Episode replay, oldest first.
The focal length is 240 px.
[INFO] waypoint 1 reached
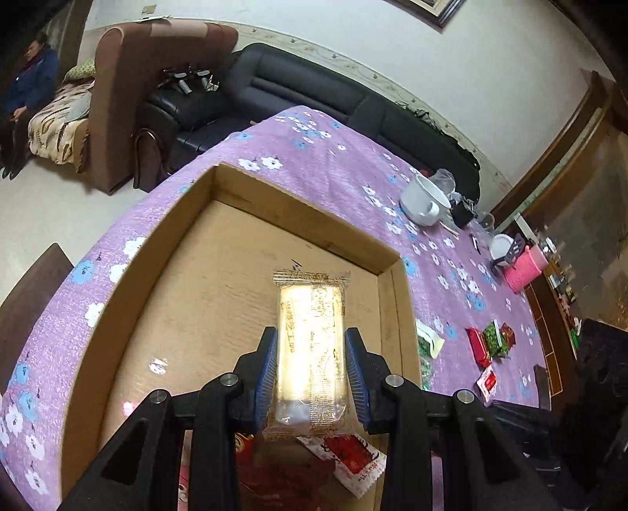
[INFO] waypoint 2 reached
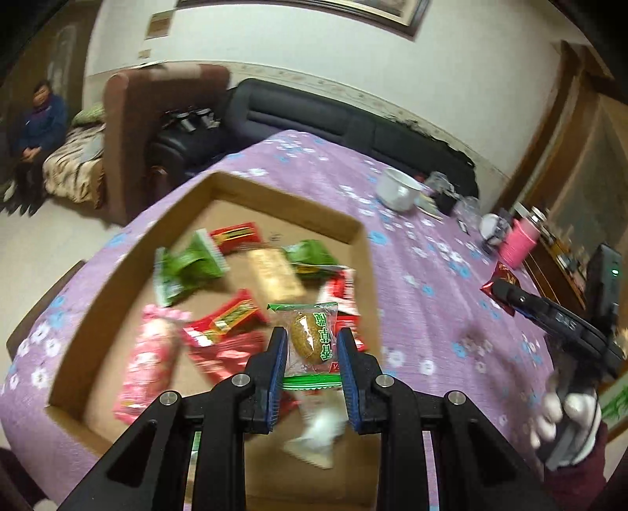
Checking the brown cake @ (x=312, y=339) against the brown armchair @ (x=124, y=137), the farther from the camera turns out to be the brown armchair.
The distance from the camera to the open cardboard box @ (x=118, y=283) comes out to 14.1 cm.
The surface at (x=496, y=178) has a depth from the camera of 142.6 cm.
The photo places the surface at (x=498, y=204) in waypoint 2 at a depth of 134.5 cm.
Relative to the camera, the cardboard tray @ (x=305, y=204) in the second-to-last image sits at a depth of 20.6 cm.
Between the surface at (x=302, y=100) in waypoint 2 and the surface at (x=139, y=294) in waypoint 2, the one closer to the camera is the surface at (x=139, y=294) in waypoint 2.
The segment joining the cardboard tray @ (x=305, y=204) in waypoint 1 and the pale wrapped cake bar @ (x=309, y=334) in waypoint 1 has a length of 12.7 cm.
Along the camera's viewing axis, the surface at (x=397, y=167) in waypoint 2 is 134.1 cm out.
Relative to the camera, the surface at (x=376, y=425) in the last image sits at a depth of 6.3 cm.
